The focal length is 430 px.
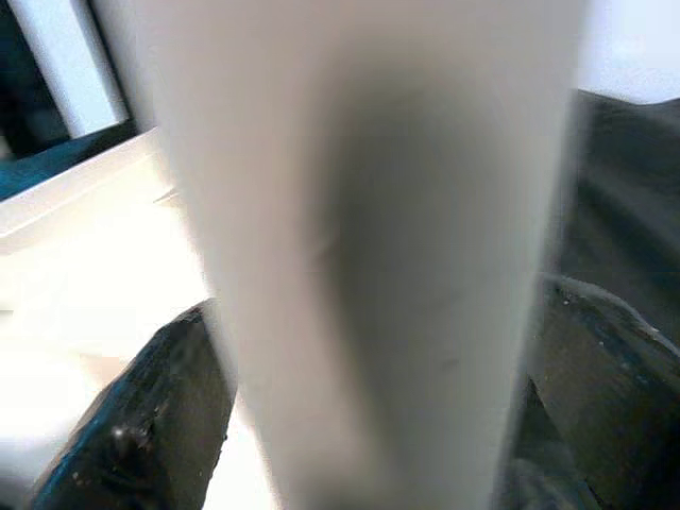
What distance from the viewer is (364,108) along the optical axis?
7.7cm

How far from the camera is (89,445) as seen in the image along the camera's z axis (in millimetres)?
58

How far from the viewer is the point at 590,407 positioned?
0.073 meters

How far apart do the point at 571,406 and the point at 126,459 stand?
75 mm

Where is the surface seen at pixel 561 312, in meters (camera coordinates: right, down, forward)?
(0.042, 0.012, 0.081)

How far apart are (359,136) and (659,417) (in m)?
0.061

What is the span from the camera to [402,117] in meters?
0.076

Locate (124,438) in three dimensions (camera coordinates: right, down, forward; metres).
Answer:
(-0.032, 0.028, 0.062)

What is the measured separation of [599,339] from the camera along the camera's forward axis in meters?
0.070

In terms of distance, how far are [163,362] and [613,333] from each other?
0.237 feet

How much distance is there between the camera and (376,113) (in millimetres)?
76

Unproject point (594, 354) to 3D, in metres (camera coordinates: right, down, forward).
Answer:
(0.042, 0.017, 0.071)

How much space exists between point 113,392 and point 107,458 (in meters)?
0.010

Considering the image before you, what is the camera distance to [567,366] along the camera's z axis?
0.079 m

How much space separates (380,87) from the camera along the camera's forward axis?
7.9cm

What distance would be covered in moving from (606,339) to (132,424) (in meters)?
0.075

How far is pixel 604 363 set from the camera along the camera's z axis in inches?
2.72

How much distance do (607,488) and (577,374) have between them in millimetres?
18
